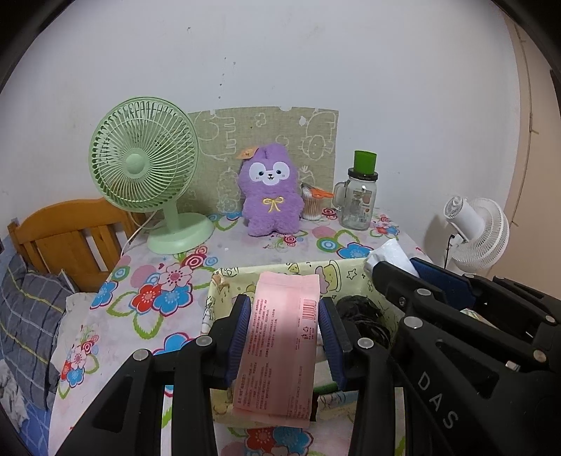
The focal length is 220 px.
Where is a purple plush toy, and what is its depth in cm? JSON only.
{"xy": [270, 196], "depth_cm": 45.4}
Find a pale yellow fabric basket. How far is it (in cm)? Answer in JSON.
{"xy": [224, 280], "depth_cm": 23.2}
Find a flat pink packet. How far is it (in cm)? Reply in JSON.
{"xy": [281, 347], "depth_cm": 10.3}
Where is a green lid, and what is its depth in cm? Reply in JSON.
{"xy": [365, 163], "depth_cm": 42.7}
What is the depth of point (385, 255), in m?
0.126
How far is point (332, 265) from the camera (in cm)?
24.4
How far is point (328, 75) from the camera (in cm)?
41.6
